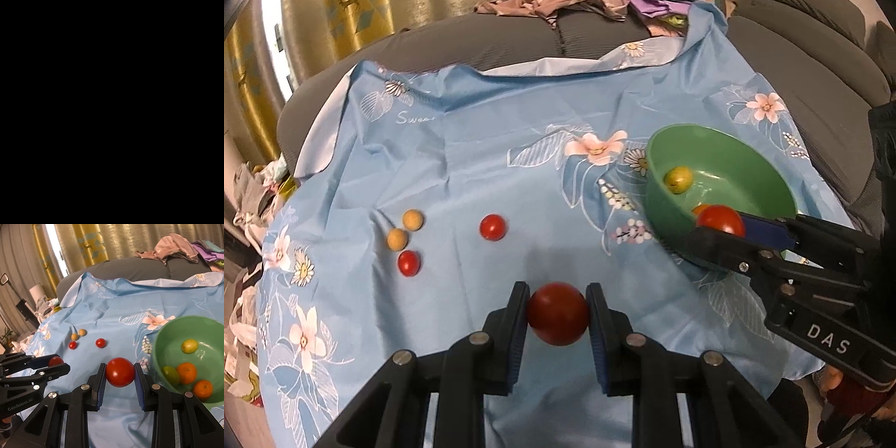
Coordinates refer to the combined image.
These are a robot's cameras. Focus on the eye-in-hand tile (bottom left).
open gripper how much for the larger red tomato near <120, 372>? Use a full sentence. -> The larger red tomato near <120, 372> measures 29 mm across.
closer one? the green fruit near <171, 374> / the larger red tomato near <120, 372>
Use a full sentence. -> Between the larger red tomato near <120, 372> and the green fruit near <171, 374>, the nearer to the camera turns out to be the larger red tomato.
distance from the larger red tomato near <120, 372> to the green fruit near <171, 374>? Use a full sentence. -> The actual distance between the larger red tomato near <120, 372> and the green fruit near <171, 374> is close to 118 mm.
